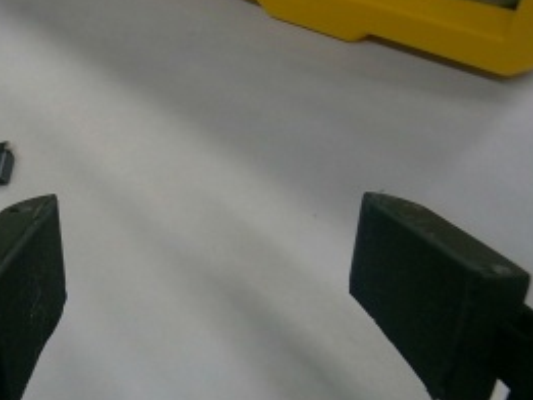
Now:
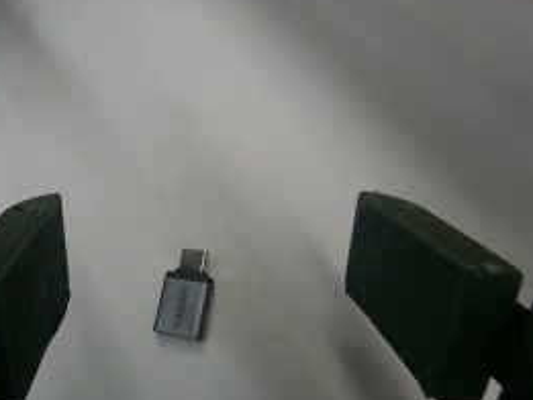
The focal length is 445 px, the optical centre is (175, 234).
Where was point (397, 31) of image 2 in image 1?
[108, 26]
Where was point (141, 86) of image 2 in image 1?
out of view
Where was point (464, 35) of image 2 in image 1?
[138, 20]
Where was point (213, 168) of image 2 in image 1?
[16, 108]
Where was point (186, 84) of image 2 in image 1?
[3, 75]
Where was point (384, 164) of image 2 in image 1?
[99, 82]
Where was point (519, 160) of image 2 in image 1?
[158, 63]
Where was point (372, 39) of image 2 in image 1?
[97, 32]
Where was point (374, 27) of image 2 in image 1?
[98, 27]
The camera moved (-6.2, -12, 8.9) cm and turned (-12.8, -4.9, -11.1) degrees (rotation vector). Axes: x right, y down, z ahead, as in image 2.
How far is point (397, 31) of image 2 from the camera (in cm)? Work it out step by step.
In image 1: (108, 26)
Lens distortion: small
Corrected for the turn = (108, 26) rotated by (12.8, 4.9, 11.1) degrees = (197, -117)
Parallax in x = 197 − 397 = -200 px
Pixels from centre = 197 − 175 = 22 px
Depth = (focal length × move right − pixels from centre × move ahead) ÷ parallax = (445 × (-6.2) − 22 × 8.9) ÷ (-200) = (-2759 − 195.8) ÷ (-200) = -2954.8 ÷ (-200) = 14.8 cm
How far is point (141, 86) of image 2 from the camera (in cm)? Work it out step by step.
In image 1: out of view, so can't triangulate
Estimated depth ≈ 16.8 cm
